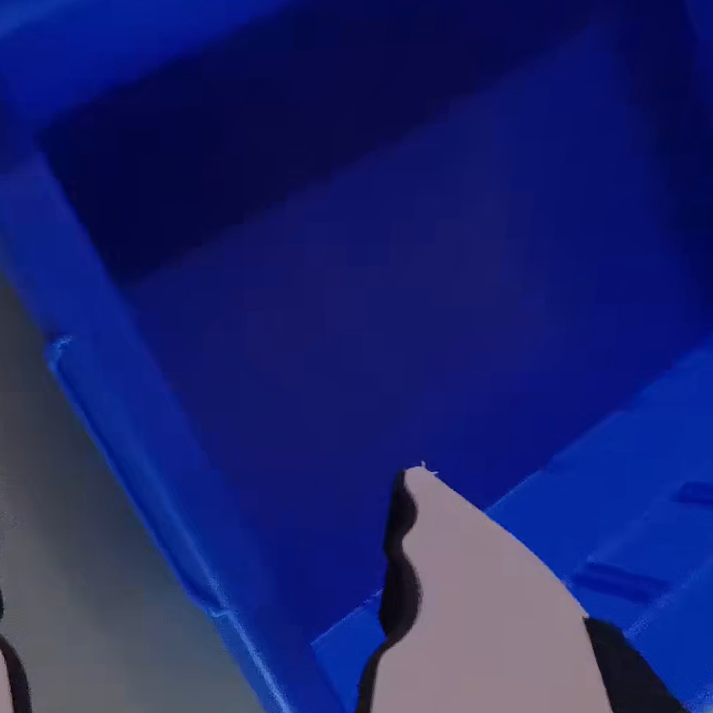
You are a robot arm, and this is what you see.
In this image, the depth of the spot at pixel (419, 459) is roughly 0.255 meters.
Relative to the camera, the spot at pixel (460, 611) sits at a depth of 0.090 meters.
Looking at the spot at pixel (607, 98) and the spot at pixel (201, 573), the one further back is the spot at pixel (607, 98).
The photo places the spot at pixel (645, 317) at a depth of 0.320 meters.
The estimated depth of the spot at pixel (275, 494) from the camera is 0.221 meters.
The spot at pixel (607, 98) lies at a distance from the spot at pixel (275, 494) of about 0.197 meters.
As the crow flies, the spot at pixel (645, 317) to the spot at pixel (460, 611) is 0.253 meters.
